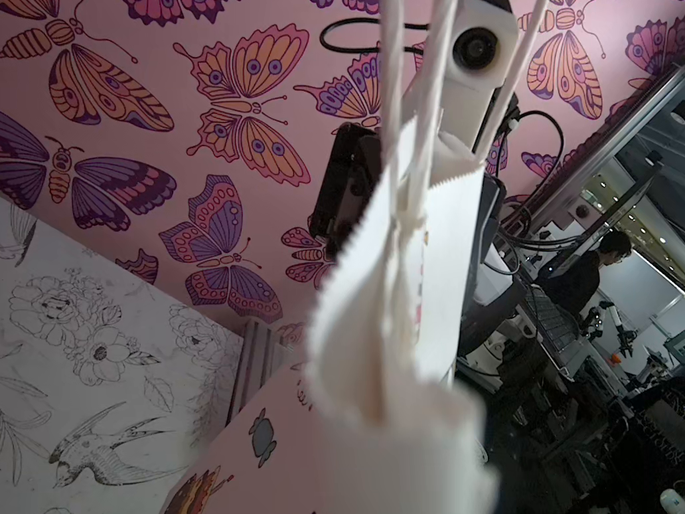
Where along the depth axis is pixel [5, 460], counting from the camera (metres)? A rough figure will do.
0.50 m or so.

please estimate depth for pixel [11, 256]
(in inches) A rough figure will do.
Maybe 26 in.

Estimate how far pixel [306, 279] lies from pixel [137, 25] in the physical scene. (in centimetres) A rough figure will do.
That's roughly 45 cm.

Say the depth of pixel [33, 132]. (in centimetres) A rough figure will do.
Maybe 71 cm.

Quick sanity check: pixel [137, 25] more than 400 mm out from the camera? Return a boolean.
True

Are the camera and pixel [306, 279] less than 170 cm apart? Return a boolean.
True

